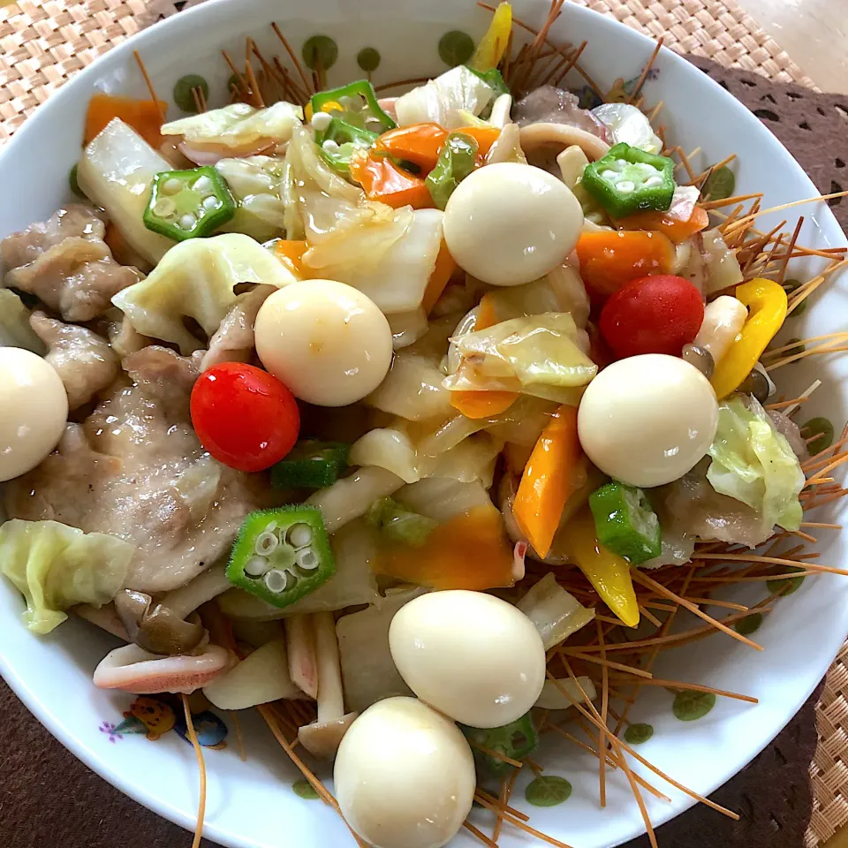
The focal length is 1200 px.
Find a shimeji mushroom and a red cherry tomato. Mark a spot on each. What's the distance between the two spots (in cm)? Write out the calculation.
Shimeji mushroom: at (328, 693), depth ≈ 25.2 cm
Red cherry tomato: at (244, 416), depth ≈ 23.8 cm
Offset in the image plane ≈ 6.0 cm
Depth offset = 25.2 − 23.8 = 1.4 cm
Straight-line distance = √(offset in the image plane² + depth offset²) = √(6.0² + 1.4²) = 6.2 cm
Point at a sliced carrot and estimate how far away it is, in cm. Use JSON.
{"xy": [548, 480], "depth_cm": 24.3}
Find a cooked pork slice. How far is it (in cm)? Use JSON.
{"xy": [142, 476], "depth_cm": 25.0}
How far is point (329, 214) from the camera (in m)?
0.260
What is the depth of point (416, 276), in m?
0.254
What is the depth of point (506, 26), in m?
0.300
